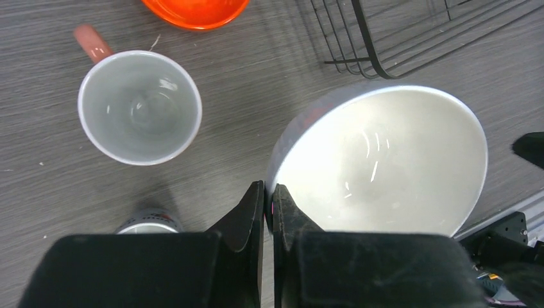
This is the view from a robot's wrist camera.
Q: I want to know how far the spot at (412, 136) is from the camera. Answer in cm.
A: 16.4 centimetres
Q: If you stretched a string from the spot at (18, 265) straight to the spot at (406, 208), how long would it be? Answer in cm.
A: 35.4 centimetres
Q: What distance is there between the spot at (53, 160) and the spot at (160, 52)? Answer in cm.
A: 15.0 centimetres
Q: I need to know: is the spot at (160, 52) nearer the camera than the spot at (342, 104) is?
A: no
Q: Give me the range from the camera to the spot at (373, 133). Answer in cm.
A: 16.9 centimetres
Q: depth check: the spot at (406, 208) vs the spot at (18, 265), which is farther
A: the spot at (18, 265)
